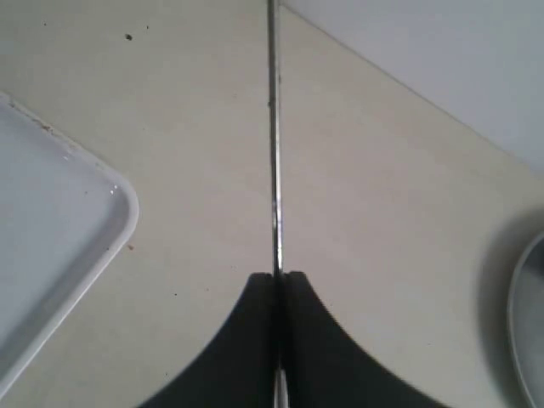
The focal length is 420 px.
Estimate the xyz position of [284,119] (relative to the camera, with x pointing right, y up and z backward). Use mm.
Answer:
(11, 55, -340)

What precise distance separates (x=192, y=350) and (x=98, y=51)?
0.742 feet

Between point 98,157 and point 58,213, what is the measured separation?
0.150 feet

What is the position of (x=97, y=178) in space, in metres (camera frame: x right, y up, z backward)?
(-0.117, 0.006, -0.284)

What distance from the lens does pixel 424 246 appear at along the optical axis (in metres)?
0.34

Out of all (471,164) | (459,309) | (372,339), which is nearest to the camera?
(372,339)

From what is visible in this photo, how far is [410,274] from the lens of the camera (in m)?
0.32

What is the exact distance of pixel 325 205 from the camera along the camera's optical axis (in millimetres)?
325

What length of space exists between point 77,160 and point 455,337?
0.985ft

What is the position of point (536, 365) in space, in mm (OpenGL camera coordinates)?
(202, -135, -319)

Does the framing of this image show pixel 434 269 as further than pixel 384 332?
Yes

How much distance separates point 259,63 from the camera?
35.1cm

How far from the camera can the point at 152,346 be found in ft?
0.87

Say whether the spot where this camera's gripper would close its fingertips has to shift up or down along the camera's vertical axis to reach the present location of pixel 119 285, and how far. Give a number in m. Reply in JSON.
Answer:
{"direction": "down", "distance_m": 0.029}

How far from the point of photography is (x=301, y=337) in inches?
3.25

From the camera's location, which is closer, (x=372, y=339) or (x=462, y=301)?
(x=372, y=339)

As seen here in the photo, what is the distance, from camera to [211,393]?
0.213 ft

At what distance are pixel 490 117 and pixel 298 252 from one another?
0.20 meters

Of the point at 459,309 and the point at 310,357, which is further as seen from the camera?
the point at 459,309

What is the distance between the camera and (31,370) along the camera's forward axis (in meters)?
0.24

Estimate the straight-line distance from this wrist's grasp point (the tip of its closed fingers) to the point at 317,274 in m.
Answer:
0.19

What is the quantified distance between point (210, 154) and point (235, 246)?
0.07 m

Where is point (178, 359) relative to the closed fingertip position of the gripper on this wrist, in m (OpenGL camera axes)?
(-0.060, -0.075, -0.146)

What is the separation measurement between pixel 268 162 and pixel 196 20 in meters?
0.13

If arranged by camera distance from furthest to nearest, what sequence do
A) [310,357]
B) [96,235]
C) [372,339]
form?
[372,339], [96,235], [310,357]

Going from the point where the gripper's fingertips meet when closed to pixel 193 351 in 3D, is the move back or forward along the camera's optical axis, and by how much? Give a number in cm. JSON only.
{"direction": "forward", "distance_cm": 15.0}

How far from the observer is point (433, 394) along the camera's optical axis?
30.0 centimetres
